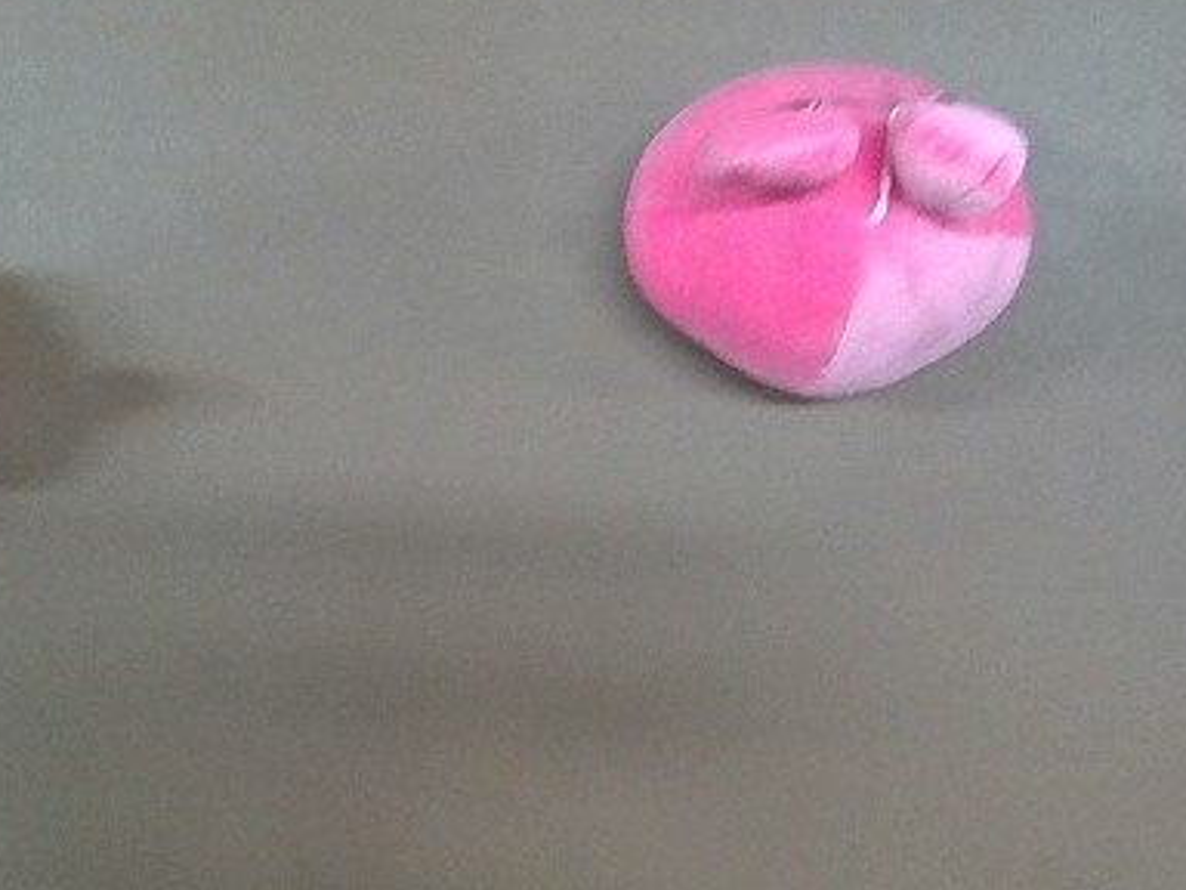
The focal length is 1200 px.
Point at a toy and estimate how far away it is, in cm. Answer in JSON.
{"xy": [826, 217], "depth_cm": 49.1}
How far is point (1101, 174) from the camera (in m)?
0.625
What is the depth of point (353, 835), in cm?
73.1
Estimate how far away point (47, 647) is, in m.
0.720
